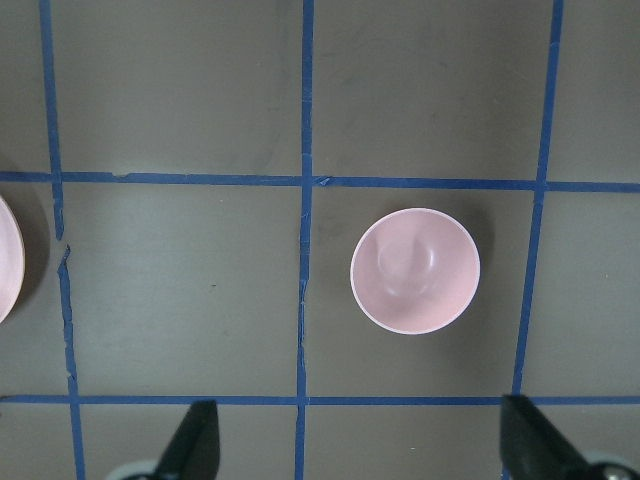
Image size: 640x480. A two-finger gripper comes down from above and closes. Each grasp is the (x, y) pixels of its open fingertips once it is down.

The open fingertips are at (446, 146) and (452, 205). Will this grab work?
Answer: No

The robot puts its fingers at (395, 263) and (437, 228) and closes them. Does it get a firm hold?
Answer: No

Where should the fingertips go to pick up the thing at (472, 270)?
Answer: [[422, 253], [466, 218]]

